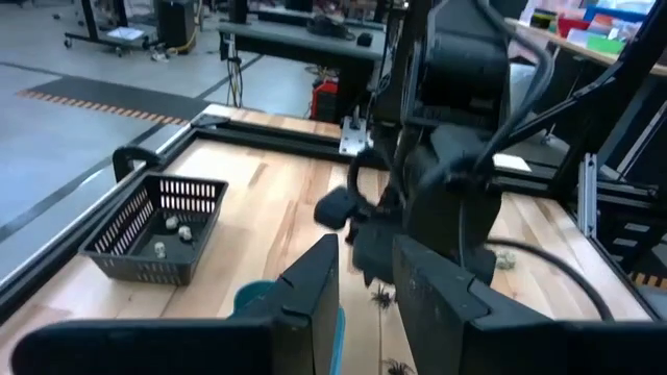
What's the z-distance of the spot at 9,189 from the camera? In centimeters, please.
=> 166
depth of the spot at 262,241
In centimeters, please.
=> 45
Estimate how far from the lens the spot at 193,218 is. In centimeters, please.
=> 46
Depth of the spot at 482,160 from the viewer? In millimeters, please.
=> 206
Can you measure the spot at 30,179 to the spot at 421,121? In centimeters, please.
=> 223
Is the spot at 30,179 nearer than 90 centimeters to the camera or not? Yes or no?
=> No.
